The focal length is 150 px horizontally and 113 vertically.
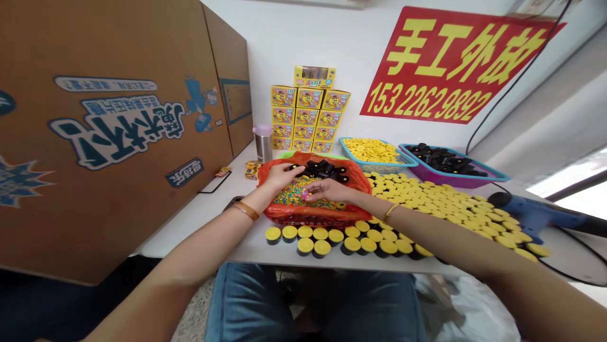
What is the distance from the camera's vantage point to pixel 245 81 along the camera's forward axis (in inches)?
27.21

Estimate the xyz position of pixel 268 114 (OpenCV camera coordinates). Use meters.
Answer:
(-0.171, -0.428, 0.848)

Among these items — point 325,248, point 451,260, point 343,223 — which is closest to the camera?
point 451,260

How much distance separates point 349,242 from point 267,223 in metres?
0.186

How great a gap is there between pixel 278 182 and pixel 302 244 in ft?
0.548

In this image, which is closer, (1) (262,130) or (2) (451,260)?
(2) (451,260)

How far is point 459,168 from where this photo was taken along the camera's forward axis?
653mm

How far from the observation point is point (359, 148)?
69.5 cm

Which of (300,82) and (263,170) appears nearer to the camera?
(263,170)

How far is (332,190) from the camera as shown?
0.347 metres

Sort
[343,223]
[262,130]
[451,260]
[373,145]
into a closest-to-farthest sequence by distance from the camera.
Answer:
[451,260] → [343,223] → [262,130] → [373,145]

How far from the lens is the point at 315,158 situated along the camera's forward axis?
0.591 meters

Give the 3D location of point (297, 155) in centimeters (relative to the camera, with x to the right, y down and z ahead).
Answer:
(-0.5, -8.2, 57.8)

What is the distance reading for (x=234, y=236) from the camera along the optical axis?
24.2cm

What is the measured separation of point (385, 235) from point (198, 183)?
522 millimetres

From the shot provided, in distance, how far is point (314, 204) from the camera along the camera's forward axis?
17.02 inches

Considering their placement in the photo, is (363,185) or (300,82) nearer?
(363,185)

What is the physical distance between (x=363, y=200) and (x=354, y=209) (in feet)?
0.164

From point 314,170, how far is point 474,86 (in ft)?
2.993

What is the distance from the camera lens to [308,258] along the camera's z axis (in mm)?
313

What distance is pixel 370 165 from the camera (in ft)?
2.005

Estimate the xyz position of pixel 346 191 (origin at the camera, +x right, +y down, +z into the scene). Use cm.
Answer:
(10.5, 5.7, 33.2)

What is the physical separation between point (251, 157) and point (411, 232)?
2.103 ft
